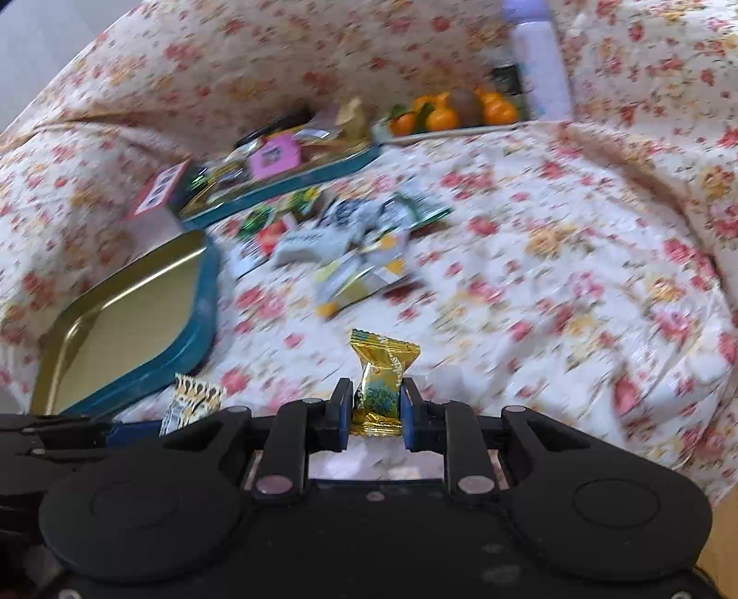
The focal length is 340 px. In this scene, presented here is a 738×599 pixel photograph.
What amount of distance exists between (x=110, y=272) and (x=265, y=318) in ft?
1.293

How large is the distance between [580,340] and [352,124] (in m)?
0.371

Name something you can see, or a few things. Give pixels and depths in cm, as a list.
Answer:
- gold candy (380,378): 14.0 cm

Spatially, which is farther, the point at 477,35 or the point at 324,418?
the point at 477,35

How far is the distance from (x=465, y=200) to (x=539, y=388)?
195 mm

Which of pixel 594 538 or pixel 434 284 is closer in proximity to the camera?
pixel 594 538

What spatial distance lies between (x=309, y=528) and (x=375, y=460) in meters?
0.163

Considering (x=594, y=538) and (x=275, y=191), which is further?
(x=275, y=191)

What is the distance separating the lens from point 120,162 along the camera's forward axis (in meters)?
0.444

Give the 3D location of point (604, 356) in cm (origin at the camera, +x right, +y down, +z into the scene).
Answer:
(13.5, 3.2, 17.1)

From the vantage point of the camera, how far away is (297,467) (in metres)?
0.061

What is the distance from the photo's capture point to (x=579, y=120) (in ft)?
1.180

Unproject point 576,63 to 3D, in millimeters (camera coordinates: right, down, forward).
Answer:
(266, -319, 320)

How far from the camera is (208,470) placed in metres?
0.055

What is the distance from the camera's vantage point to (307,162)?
417 mm

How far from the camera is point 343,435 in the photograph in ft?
0.298

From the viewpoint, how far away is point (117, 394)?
0.231 meters

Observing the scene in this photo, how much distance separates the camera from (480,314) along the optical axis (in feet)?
0.724
